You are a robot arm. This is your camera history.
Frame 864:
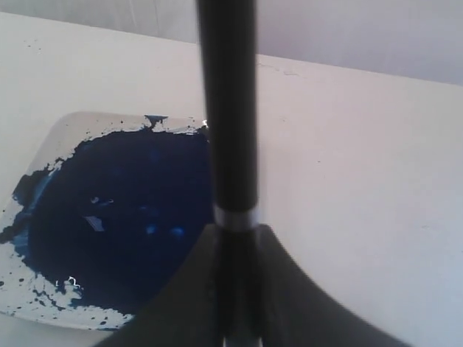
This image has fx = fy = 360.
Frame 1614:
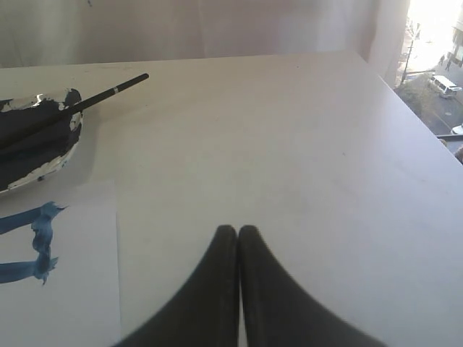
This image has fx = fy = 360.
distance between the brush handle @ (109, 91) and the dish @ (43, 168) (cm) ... 17.3
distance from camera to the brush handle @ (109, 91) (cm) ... 53.2
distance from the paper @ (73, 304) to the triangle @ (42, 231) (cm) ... 9.6
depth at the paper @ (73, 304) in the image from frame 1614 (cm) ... 27.8
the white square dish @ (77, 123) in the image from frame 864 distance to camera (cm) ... 44.8
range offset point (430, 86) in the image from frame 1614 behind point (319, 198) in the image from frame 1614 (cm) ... 190.6
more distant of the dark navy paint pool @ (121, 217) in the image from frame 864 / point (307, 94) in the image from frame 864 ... point (307, 94) in the image from frame 864
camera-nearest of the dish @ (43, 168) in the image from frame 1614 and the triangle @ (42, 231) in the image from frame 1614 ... triangle
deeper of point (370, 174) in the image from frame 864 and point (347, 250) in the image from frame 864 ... point (370, 174) in the image from frame 864
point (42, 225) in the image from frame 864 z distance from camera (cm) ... 36.1
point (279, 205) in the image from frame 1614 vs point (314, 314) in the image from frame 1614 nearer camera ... point (314, 314) in the image from frame 1614
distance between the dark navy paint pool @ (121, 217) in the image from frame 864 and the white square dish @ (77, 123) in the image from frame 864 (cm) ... 15.4
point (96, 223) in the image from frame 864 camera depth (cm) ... 36.3
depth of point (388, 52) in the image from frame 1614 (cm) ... 79.2
